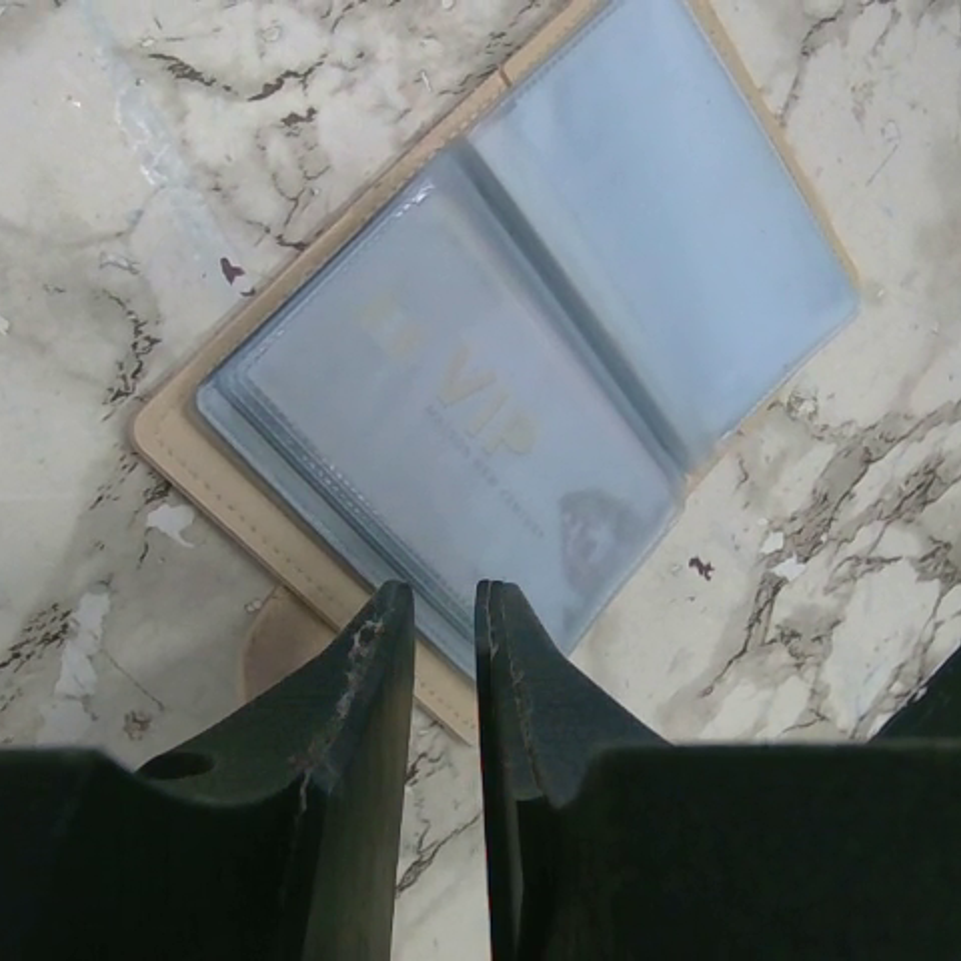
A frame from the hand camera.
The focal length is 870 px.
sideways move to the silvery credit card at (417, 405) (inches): 0.3 left
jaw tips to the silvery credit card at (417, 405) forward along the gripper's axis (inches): 1.5
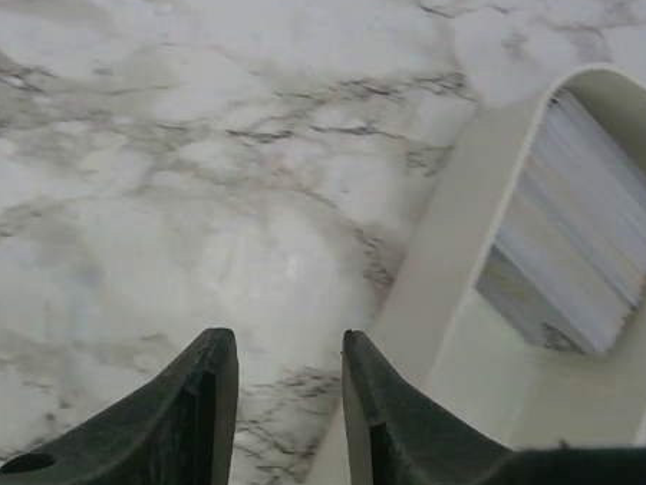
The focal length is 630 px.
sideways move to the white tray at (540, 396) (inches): 4.9 right
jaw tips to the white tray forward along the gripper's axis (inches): 2.8
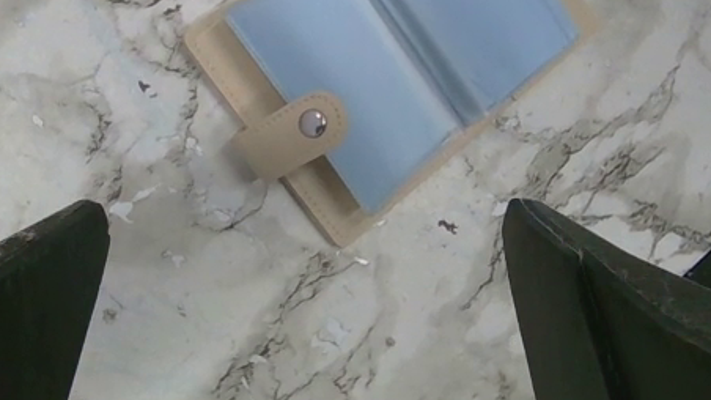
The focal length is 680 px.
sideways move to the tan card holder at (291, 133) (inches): 0.4 left
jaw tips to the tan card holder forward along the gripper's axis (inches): 2.8
